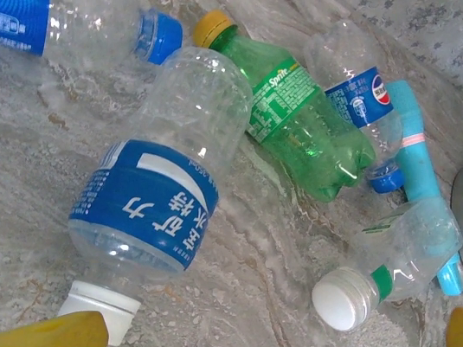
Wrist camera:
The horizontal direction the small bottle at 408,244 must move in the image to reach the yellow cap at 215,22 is left.
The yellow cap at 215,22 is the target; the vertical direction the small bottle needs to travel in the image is up.
